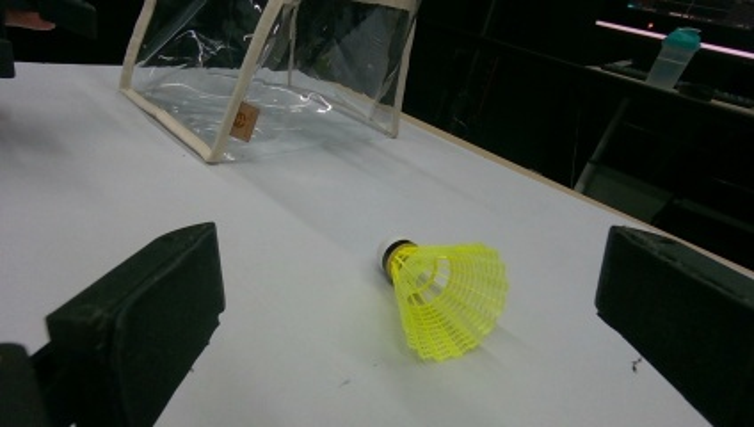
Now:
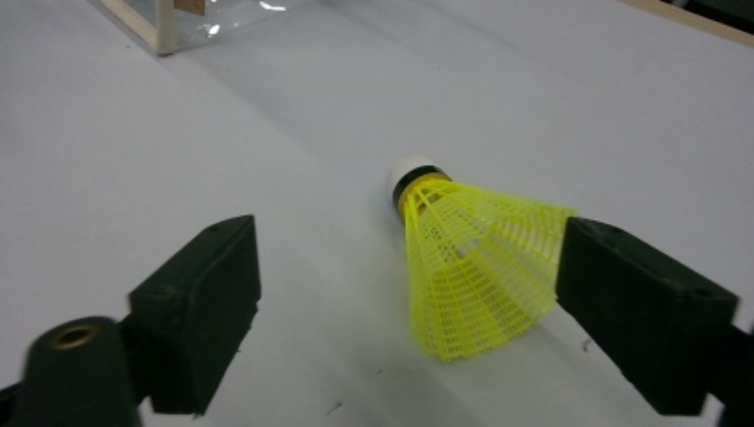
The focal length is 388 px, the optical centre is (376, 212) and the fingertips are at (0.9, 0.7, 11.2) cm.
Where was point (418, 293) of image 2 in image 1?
[402, 315]
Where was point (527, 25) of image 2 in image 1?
[467, 181]
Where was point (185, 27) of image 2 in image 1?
[230, 148]
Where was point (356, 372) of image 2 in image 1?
[358, 364]
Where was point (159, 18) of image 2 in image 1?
[218, 137]
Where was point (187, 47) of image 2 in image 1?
[228, 161]
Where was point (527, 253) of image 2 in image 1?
[472, 295]
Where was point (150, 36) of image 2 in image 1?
[204, 150]
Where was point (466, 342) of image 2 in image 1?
[434, 352]
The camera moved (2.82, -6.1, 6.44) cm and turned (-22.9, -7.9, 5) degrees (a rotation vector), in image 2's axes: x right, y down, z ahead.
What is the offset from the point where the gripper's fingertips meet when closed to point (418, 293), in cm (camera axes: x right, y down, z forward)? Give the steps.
In image 1: (402, 315)
Lens distortion: small
Without the rotation = (402, 315) rotated by (22.9, 7.9, -5) degrees = (458, 153)
Shift in y = 153 - 293 = -140 px
Pixels from centre = 153 - 212 = -59 px
Depth = (focal length · move down - pixels from centre · move ahead) / shift = (388 · (-6.1) - (-59) · 6.44) / (-140) = (-2366.8 - (-379.96)) / (-140) = -1986.84 / (-140) = 14.2 cm
Right of the camera = (x - centre x) · depth / focal length = (418 - 376) · 14.2 / 388 = 1.5 cm
Down from the camera = (y - centre y) · depth / focal length = (293 - 212) · 14.2 / 388 = 3.0 cm
From the fingertips = (right, down, depth) - fingertips = (1.5, 3.0, 14.2) - (0.9, 0.7, 11.2) = (0.6, 2.3, 3.0) cm
If I closed now, would that point be between the fingertips? no
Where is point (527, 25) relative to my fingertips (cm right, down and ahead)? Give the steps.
In image 1: (467, 181)
Lens distortion: small
Without the rotation = (467, 181) rotated by (22.9, 7.9, -5) degrees = (531, -8)
Shift in y = -8 - 25 = -33 px
Pixels from centre = -8 - 212 = -220 px
Depth = (focal length · move down - pixels from centre · move ahead) / shift = (388 · (-6.1) - (-220) · 6.44) / (-33) = (-2366.8 - (-1416.8)) / (-33) = -950 / (-33) = 28.8 cm
Right of the camera ≈ 11.3 cm
Down from the camera ≈ -14.0 cm
From the fingertips = (right, down, depth) - fingertips = (11.3, -14.0, 28.8) - (0.9, 0.7, 11.2) = (10.4, -14.7, 17.6) cm
If I closed now, would that point be between the fingertips? no
